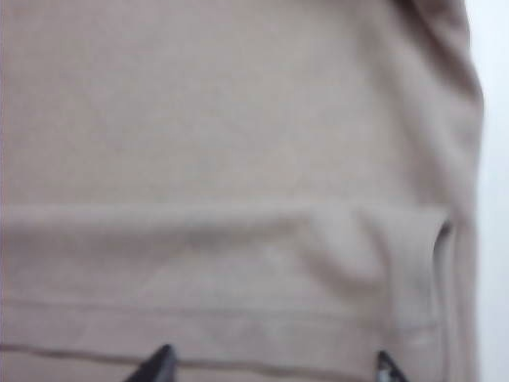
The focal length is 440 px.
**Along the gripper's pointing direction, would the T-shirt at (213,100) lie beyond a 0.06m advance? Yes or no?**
yes

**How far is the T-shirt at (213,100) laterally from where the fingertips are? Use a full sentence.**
The left/right gap between the gripper fingers and the T-shirt at (213,100) measures 0.040m to the left.

